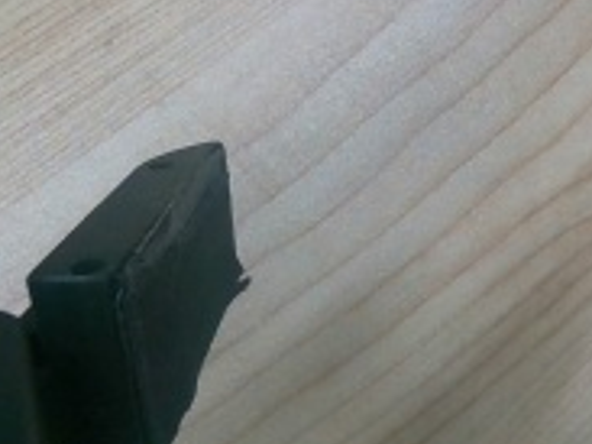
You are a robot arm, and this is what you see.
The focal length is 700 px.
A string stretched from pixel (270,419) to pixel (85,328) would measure six centimetres.
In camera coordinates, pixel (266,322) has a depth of thirteen centimetres.
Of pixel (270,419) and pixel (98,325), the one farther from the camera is pixel (270,419).
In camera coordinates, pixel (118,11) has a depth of fifteen centimetres.
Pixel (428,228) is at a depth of thirteen centimetres.
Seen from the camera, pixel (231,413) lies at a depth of thirteen centimetres.
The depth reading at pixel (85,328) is eight centimetres.
